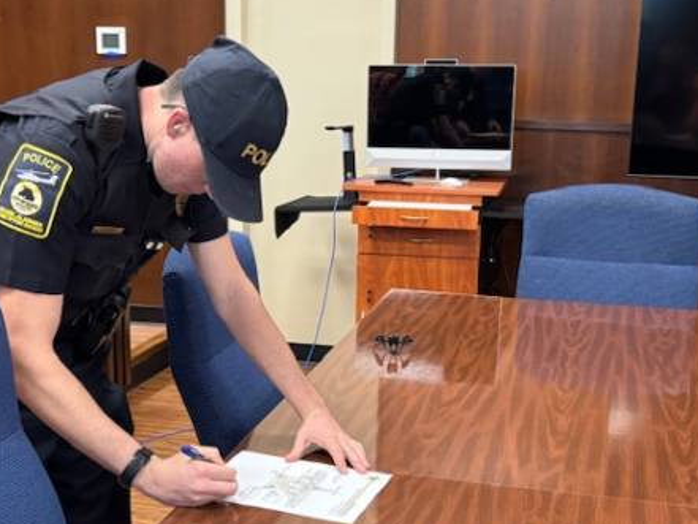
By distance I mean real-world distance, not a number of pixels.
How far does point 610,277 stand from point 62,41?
10.2 ft

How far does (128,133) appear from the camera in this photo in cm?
150

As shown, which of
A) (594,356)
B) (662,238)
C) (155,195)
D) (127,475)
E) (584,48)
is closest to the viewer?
(127,475)

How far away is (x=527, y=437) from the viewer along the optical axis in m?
1.55

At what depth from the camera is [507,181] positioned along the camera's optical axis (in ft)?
13.8

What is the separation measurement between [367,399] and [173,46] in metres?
3.21

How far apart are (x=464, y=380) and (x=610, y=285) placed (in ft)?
3.04

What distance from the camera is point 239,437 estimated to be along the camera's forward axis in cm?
178

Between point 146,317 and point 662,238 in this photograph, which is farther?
point 146,317

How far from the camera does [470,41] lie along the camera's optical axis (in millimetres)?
4214

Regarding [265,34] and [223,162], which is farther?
[265,34]

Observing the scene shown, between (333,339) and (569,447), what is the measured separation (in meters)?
3.08

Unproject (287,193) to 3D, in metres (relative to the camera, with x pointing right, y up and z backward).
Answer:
(-0.28, 0.31, -4.52)

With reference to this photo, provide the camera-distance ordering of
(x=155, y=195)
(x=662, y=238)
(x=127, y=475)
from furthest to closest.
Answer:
(x=662, y=238) → (x=155, y=195) → (x=127, y=475)

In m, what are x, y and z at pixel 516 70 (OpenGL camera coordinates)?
(0.70, 0.80, -4.14)

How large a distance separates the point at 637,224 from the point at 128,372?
213 centimetres

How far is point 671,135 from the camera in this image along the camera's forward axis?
3.78 metres

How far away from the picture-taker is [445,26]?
4.23 meters

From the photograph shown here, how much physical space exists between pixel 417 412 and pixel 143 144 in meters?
0.63

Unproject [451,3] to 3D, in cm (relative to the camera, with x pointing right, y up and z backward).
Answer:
(44, 110, -421)

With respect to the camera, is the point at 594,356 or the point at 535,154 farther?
the point at 535,154

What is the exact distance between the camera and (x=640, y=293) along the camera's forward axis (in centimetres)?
260

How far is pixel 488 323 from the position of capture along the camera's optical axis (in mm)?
2279
